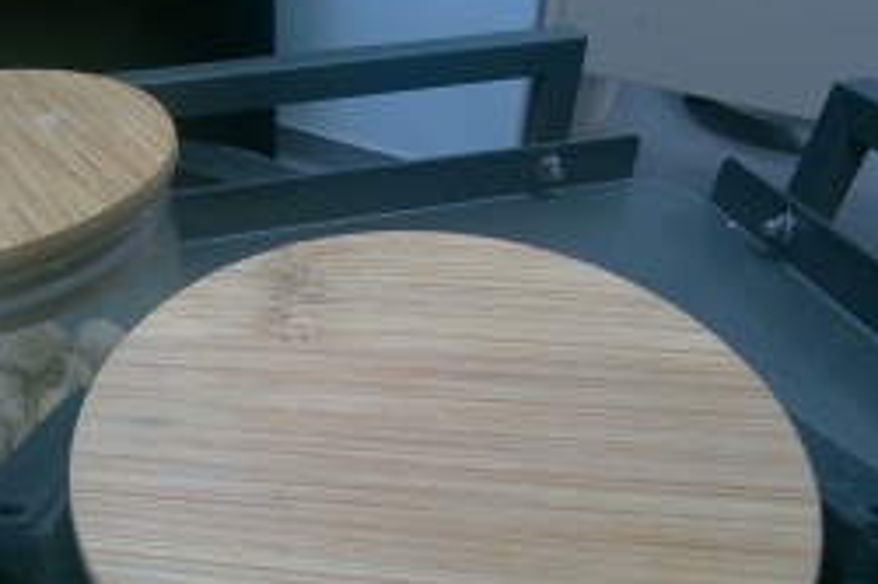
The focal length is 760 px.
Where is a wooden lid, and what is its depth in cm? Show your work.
Location: (445, 498)
Edge pixels: (75, 508), (816, 508)
Apparent size = 816 − 75 = 741 px
Actual size ≈ 6.5 cm
Depth = focal length × actual size ÷ apparent size = 760 × 6.5 ÷ 741 = 6.7 cm
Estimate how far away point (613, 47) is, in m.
1.320
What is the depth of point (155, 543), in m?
0.064
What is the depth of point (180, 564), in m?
0.063
